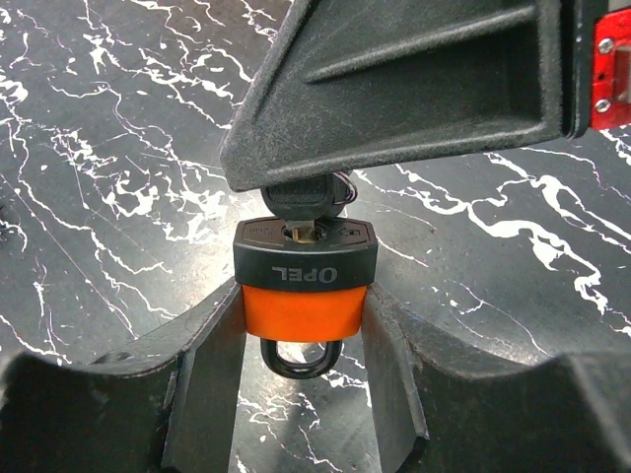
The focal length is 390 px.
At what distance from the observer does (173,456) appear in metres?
0.07

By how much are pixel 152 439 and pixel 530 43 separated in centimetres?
9.7

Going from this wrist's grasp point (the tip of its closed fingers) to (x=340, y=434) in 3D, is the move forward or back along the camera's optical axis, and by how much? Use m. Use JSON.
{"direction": "forward", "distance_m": 0.062}

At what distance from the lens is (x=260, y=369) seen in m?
0.23

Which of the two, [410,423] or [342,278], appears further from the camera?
[342,278]

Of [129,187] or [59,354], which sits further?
[129,187]

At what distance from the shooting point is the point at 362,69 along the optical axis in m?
0.09

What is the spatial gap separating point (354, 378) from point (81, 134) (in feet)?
0.97

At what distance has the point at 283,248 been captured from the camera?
0.12 metres

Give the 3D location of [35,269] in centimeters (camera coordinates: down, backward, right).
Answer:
(2.2, -27.3, -19.5)

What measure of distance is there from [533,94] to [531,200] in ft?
0.69

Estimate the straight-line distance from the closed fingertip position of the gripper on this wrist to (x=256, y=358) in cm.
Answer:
10.3

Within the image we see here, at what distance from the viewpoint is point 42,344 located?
249mm

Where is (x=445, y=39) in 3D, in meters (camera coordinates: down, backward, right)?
(-0.040, -0.077, 0.028)

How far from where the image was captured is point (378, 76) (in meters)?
0.09

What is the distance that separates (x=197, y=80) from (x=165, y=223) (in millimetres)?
141

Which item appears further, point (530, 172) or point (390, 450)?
point (530, 172)

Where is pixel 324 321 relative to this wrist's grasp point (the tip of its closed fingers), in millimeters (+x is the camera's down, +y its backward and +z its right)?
(9, 20, 7)

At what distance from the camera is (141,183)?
29.6 centimetres

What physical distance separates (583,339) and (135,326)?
0.888 feet

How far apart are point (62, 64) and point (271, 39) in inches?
7.98

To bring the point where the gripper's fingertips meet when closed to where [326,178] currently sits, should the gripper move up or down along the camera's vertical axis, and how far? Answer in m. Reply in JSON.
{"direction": "up", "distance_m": 0.036}

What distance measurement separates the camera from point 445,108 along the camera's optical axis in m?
0.09

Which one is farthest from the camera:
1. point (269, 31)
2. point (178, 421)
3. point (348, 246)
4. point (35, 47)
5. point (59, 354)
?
point (35, 47)

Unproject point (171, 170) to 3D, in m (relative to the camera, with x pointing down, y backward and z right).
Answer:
(-0.053, -0.298, -0.106)

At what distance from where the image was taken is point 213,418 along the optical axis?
0.10m

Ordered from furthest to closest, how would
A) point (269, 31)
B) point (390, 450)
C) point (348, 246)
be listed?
point (269, 31) → point (348, 246) → point (390, 450)
